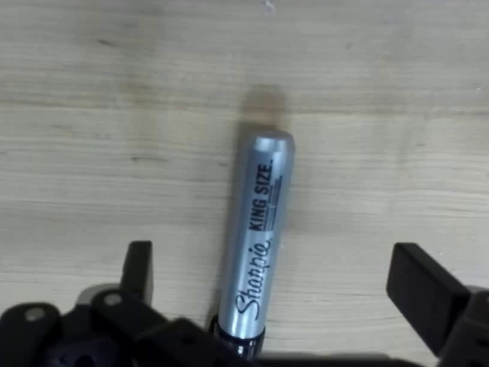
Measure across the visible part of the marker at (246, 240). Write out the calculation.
Real size ≈ 2.0 cm
Edges: (228, 238), (278, 246)
Size in the image = √((278 - 228)² + (246 - 238)²) = 51 px
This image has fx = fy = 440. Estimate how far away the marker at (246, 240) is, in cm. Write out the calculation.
Depth = focal length × real size / size in the image = 440 × 2.0 / 51 = 17.3 cm
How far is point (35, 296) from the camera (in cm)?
21.6
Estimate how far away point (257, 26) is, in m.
0.163
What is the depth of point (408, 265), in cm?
14.8
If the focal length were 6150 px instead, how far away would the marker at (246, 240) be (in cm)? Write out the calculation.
Depth = focal length × real size / size in the image = 6150 × 2.0 / 51 = 241.2 cm
